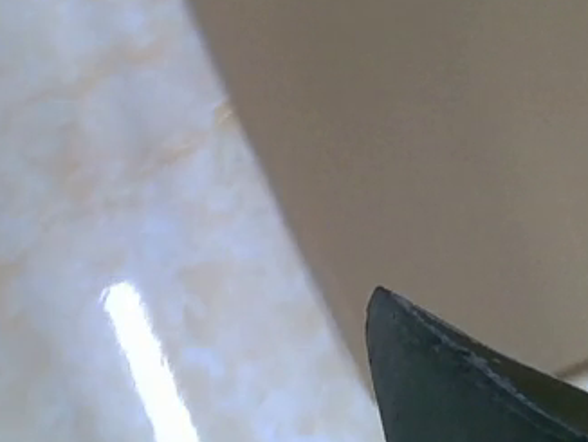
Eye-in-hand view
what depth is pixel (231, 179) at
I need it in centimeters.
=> around 36.2 cm
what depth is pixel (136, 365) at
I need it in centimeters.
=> around 36.4 cm
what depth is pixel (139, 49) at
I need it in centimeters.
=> around 35.2 cm
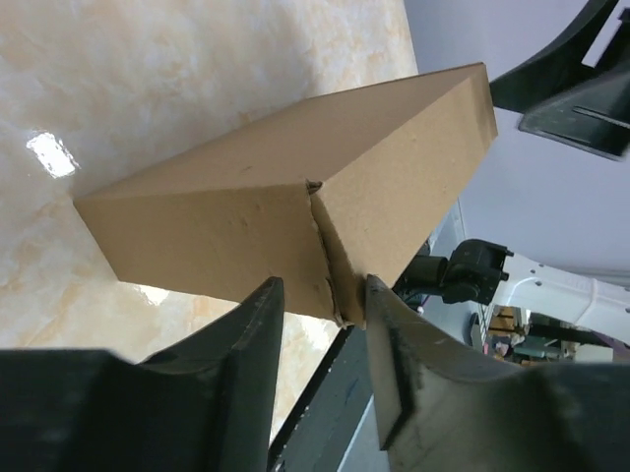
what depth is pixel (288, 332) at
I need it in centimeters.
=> around 40.4 cm
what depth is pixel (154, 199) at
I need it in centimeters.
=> around 18.4 cm
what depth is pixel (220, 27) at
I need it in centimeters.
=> around 31.5 cm
